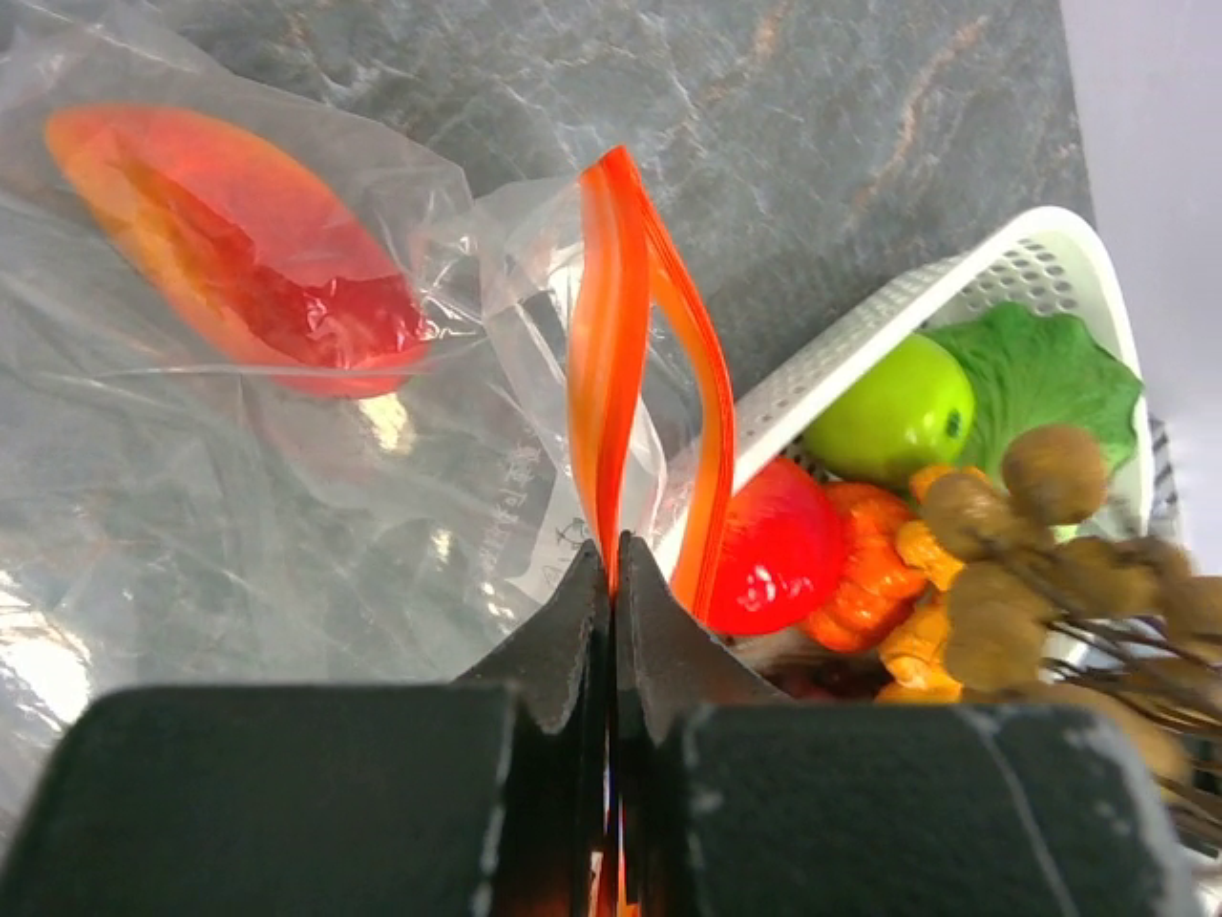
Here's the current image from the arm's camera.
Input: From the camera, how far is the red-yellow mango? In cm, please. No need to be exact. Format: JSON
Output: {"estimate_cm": 24}
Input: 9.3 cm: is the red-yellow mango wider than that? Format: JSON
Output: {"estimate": false}
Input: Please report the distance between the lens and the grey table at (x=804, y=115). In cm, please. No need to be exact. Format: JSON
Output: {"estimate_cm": 38}
